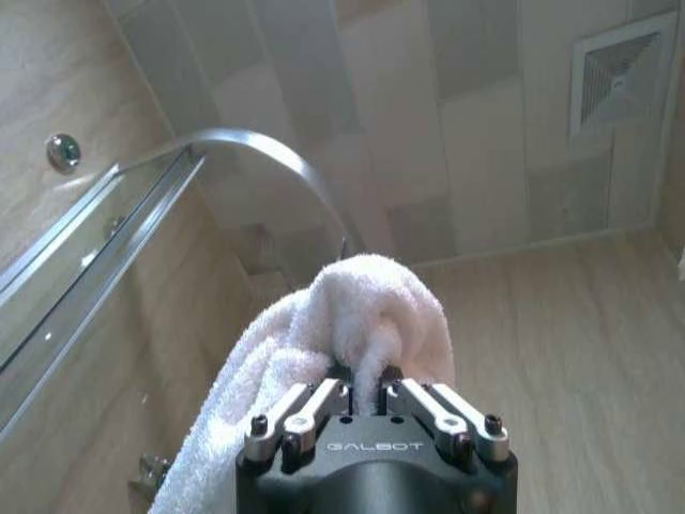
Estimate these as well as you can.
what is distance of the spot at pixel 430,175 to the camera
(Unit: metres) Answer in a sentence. Seen from the camera, the spot at pixel 430,175 lies at a depth of 1.46 metres.
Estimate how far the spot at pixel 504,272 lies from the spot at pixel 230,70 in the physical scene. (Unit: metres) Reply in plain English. Straight-line distance, the spot at pixel 230,70 to the spot at pixel 504,272: 1.31 metres.
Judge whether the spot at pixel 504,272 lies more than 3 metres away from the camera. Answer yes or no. No
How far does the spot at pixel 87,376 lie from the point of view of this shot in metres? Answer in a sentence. The range from the camera to the spot at pixel 87,376 is 1.14 metres.
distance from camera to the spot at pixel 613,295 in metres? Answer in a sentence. The spot at pixel 613,295 lies at roughly 1.28 metres from the camera.
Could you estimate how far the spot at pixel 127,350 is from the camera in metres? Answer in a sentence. Measured from the camera, the spot at pixel 127,350 is 1.28 metres away.
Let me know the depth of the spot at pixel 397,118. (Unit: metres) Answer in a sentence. Seen from the camera, the spot at pixel 397,118 lies at a depth of 1.37 metres.
